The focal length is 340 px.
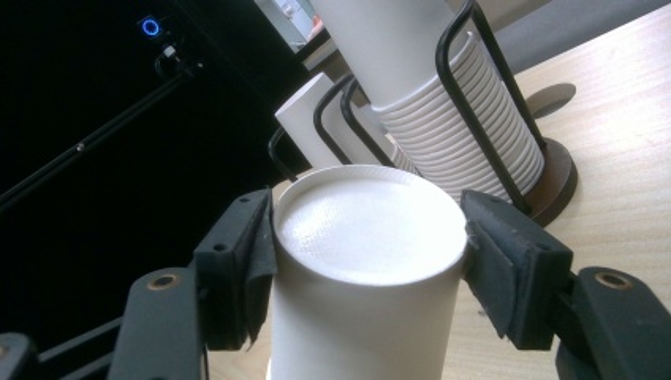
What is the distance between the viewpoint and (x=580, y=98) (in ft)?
0.90

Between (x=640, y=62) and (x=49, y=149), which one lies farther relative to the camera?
(x=49, y=149)

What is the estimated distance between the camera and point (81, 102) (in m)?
1.08

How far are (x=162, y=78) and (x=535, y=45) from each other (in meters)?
1.74

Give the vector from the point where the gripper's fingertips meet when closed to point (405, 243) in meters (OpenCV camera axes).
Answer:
(0.009, 0.005, -0.024)

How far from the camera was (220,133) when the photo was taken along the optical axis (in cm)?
134.5

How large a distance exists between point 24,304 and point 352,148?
1172 millimetres

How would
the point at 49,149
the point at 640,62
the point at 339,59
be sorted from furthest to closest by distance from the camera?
the point at 339,59 → the point at 49,149 → the point at 640,62

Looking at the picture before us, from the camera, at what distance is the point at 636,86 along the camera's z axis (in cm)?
24.4

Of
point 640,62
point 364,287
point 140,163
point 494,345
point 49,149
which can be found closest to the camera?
point 364,287

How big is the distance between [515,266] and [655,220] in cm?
14.8

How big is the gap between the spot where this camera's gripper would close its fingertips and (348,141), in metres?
0.17

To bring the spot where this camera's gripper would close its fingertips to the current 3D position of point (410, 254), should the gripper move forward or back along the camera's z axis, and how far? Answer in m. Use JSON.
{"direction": "back", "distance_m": 0.027}

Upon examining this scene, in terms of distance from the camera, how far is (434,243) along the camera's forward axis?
0.09 metres

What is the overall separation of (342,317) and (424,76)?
150 millimetres

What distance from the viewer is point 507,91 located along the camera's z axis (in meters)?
0.22

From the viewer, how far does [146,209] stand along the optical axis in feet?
3.77

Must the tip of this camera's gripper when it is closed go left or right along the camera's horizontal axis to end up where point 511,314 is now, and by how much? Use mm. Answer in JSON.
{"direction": "right", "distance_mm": 29}

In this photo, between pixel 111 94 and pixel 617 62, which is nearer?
pixel 617 62

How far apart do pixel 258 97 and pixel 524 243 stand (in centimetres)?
133.3

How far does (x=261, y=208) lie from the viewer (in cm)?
9.1

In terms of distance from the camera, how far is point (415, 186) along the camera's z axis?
0.368 ft

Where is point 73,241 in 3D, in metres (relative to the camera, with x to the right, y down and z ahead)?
(-0.783, 0.150, 1.023)

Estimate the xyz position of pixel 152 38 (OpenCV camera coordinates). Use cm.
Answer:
(-65.3, -54.9, 122.7)

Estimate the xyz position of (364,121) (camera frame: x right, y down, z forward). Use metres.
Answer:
(0.025, -0.058, 0.282)

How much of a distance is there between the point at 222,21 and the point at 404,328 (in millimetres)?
1312

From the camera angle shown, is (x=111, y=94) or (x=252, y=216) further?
(x=111, y=94)
